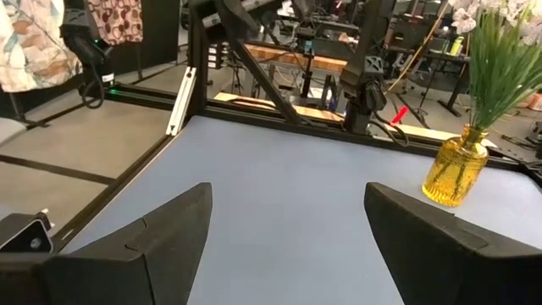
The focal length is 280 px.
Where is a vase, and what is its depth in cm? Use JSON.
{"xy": [460, 162], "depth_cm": 41.4}
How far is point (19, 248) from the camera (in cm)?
23.5
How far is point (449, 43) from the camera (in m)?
3.742
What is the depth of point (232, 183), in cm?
42.1
